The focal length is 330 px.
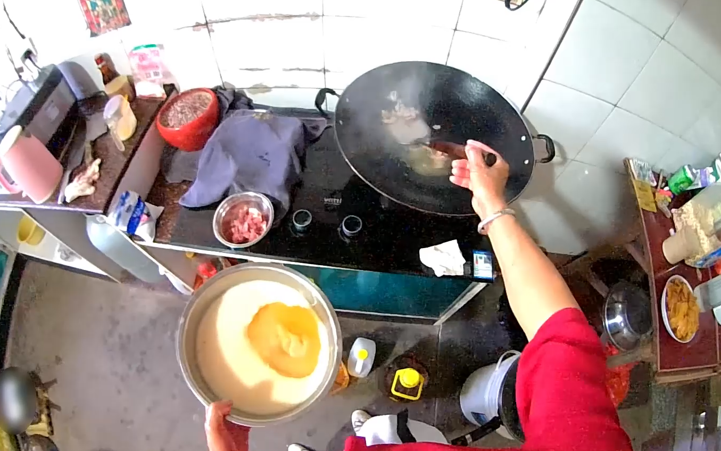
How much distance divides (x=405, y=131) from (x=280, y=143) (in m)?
0.288

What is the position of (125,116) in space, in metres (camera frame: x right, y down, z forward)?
(-0.674, -0.322, 0.737)

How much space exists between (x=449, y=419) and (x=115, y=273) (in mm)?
1538

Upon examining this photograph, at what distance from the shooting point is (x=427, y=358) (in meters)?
1.219

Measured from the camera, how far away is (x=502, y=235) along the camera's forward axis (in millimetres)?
416

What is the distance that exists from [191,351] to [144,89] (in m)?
0.850

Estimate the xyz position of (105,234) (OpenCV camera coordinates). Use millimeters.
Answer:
(-942, 16, 951)

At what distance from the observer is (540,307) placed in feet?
1.148

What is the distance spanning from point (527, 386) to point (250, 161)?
0.689m

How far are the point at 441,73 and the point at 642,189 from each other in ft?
2.275

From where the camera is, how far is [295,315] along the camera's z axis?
485mm

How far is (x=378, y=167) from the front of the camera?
0.709m

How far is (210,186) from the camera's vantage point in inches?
27.95

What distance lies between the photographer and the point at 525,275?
14.79 inches

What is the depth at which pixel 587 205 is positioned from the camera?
3.928 feet

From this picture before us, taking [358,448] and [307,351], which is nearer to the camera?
[358,448]

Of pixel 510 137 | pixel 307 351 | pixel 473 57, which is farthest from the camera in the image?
pixel 473 57

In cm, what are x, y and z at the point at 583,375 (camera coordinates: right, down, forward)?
(20.3, 13.4, 22.8)

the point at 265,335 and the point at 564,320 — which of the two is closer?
the point at 564,320

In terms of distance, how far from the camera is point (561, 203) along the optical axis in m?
1.053

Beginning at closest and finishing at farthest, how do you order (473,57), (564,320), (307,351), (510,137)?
(564,320)
(307,351)
(510,137)
(473,57)

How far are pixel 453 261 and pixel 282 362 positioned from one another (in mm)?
405
